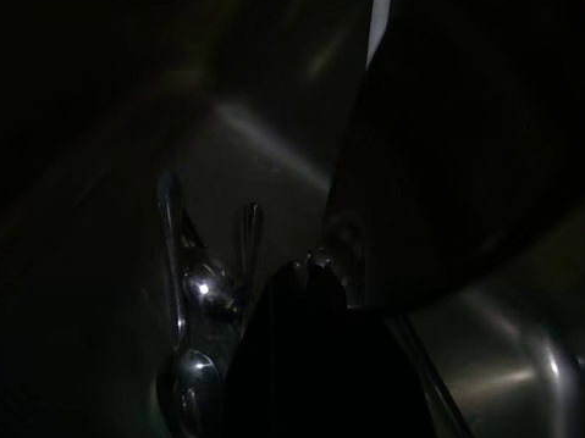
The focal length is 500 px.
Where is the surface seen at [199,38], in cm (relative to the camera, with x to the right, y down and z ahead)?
(-6.2, -12.1, 31.9)

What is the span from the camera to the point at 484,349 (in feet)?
1.297

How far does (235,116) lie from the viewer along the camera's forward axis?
0.357 meters

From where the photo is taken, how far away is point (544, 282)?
1.215ft

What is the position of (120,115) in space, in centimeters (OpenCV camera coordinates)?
(-11.3, -6.8, 31.4)

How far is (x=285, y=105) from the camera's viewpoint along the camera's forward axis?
1.138 feet

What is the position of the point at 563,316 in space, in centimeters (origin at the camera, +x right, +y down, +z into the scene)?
(20.3, 7.3, 38.1)

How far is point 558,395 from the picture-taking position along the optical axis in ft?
1.273

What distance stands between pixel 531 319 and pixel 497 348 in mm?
35

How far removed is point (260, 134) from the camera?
36.2 centimetres

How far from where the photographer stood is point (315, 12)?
298mm

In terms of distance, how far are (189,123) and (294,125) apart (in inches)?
2.98

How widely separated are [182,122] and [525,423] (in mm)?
340

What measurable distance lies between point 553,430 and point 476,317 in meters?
0.095

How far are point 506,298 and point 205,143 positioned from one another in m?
0.259

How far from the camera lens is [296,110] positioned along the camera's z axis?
34.7 centimetres

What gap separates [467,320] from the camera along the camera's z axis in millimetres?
399
